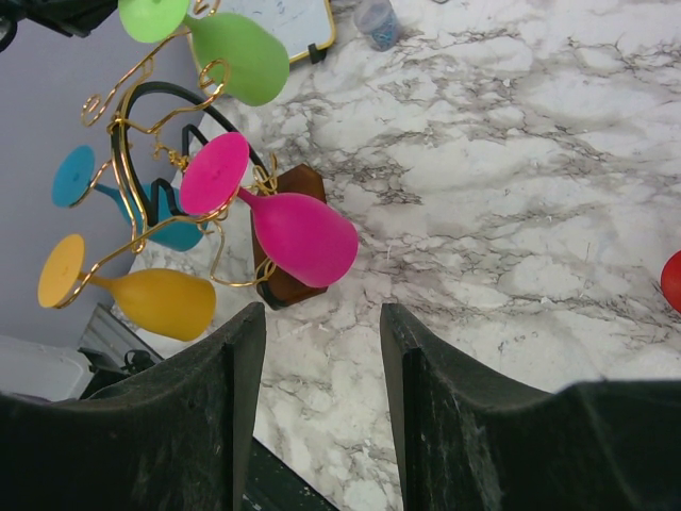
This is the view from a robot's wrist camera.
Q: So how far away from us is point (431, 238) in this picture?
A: Approximately 51.7 cm.
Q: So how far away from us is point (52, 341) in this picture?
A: Approximately 81.2 cm.
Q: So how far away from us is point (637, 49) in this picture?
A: Approximately 45.6 cm.
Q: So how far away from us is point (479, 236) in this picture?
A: Approximately 48.7 cm.
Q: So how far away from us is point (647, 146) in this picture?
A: Approximately 42.3 cm.
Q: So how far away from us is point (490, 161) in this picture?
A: Approximately 50.8 cm.
